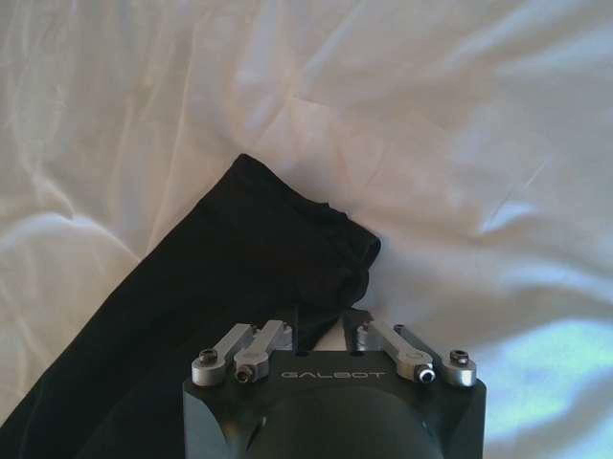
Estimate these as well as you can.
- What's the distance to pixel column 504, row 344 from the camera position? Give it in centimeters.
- 21.0cm
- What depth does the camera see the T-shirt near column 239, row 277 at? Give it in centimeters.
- 28.3cm
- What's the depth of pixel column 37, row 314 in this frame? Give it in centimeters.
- 35.7cm
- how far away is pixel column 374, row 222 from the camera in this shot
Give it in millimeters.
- 266mm
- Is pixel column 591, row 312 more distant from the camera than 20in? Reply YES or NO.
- NO
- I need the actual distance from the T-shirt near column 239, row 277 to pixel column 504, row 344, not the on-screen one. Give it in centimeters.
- 17.9cm
